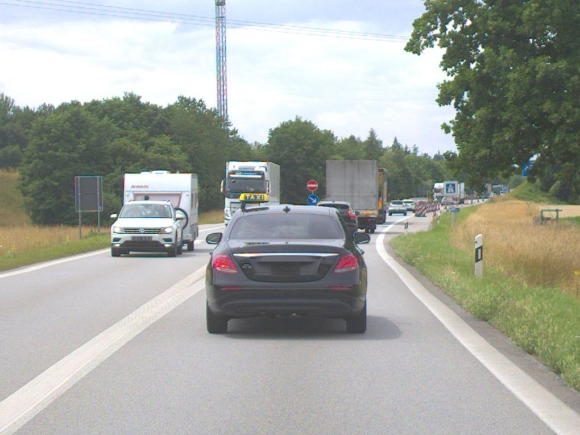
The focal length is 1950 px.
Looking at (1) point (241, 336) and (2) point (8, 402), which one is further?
(1) point (241, 336)

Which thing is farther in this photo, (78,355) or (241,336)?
(241,336)

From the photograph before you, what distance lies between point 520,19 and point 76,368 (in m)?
23.3

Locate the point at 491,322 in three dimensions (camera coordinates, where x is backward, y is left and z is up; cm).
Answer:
(-2446, -253, -131)

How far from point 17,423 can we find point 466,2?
1112 inches

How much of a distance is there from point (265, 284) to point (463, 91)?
24.2 meters

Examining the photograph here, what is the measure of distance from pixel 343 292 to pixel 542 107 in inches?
743

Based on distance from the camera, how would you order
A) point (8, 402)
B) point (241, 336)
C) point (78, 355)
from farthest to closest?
point (241, 336) > point (78, 355) > point (8, 402)

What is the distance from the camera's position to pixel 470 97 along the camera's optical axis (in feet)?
147

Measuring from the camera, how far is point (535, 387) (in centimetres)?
1609

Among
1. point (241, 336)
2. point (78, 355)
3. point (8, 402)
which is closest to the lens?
point (8, 402)

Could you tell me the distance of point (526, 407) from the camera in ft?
47.6

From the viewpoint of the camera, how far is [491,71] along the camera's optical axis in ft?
134

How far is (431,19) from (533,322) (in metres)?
18.8

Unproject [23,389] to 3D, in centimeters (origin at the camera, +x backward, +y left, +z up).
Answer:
(-1567, 214, -137)

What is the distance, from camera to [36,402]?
14.6m

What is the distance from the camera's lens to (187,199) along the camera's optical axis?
5760cm

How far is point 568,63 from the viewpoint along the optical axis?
38.1 metres

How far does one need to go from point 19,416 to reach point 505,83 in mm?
27629

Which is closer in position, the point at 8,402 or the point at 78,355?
the point at 8,402

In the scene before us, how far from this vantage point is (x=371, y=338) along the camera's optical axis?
2145 centimetres

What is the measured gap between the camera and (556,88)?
1506 inches

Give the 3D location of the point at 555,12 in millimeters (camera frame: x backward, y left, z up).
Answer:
(-38135, -5208, 3980)
